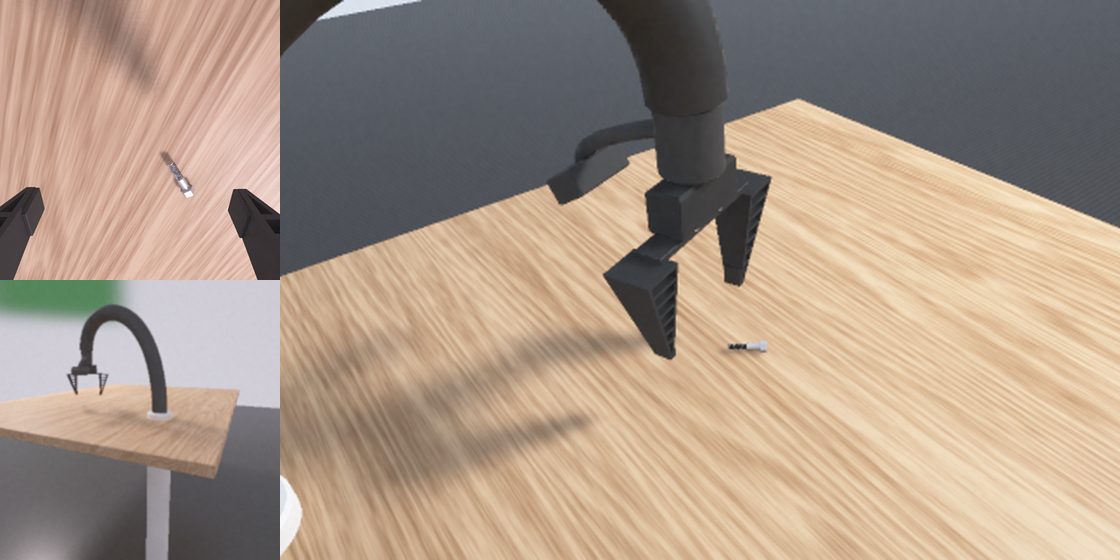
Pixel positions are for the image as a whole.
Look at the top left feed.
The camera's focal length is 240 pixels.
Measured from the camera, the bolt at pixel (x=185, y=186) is 18.8 centimeters away.
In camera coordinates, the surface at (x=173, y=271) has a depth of 25.8 centimeters.
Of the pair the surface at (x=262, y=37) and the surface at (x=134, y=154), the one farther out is the surface at (x=134, y=154).
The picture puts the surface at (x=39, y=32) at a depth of 13.7 centimeters.
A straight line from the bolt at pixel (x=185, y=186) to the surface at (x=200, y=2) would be 12.3 centimeters long.
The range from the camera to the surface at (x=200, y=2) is 13.2 centimeters.
